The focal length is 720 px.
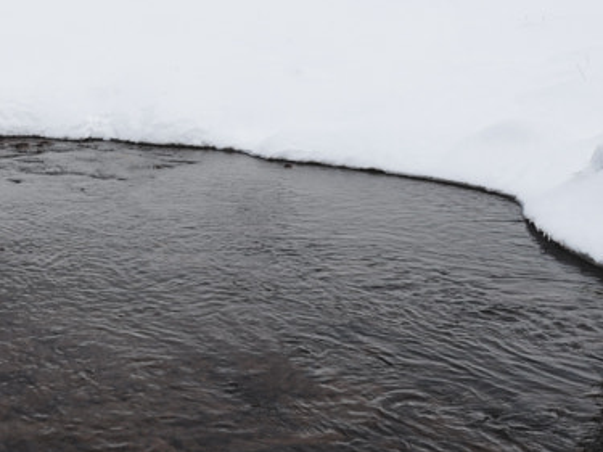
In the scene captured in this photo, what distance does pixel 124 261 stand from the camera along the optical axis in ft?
24.2

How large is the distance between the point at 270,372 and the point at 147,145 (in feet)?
30.4

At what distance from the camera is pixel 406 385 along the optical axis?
5.60 meters

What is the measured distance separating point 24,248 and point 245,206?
11.1ft

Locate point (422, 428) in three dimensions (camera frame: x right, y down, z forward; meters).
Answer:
(0.72, 1.30, 5.07)

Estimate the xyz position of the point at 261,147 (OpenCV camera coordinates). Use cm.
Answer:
(-78, -146, 1356)

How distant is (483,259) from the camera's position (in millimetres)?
8610

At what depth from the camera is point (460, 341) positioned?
21.2 ft

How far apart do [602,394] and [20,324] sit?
4356 millimetres

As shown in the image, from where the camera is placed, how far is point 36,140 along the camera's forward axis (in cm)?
1348

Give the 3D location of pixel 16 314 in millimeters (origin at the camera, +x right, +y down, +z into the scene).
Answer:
(-2413, 772, 5846)

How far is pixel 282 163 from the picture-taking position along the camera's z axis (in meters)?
12.9

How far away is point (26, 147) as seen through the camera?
1275cm

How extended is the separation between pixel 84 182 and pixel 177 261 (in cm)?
367

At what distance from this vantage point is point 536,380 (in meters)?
5.99

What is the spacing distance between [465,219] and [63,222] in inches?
204

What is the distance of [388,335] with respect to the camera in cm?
639
